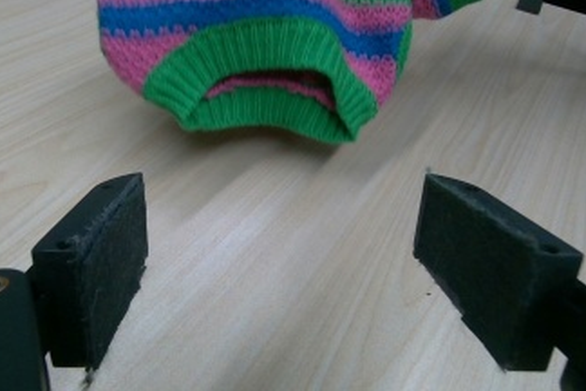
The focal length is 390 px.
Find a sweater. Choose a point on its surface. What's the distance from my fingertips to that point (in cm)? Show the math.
Where the fingertips would meet: at (281, 200), depth: about 11.4 cm
Sweater: at (252, 40), depth: about 17.6 cm
Ahead = object depth - fingertip depth = 17.6 - 11.4 = 6.2 cm
Right of the fingertips: about -0.8 cm
Down from the fingertips: about -6.7 cm
Total distance = sqrt(ahead^2 + right^2 + down^2) = sqrt(6.2^2 + (-0.8)^2 + (-6.7)^2) = 9.2 cm
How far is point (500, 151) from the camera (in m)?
0.235
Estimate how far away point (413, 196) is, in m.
0.206
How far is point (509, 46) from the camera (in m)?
0.325
